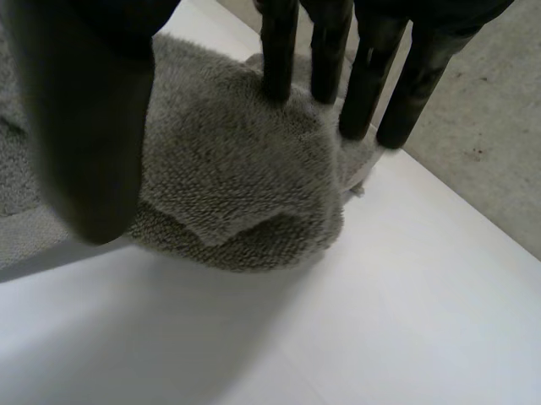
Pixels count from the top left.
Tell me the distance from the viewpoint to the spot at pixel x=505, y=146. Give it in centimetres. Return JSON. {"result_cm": 54.0}
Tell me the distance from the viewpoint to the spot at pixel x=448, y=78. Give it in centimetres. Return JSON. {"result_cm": 56.6}
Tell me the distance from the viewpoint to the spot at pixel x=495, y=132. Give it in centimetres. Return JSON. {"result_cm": 54.4}
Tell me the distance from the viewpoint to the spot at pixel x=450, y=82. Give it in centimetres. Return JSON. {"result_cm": 56.7}
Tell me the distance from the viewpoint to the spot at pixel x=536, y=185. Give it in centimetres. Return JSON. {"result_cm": 52.6}
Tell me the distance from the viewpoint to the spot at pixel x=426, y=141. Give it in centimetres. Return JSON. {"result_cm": 60.7}
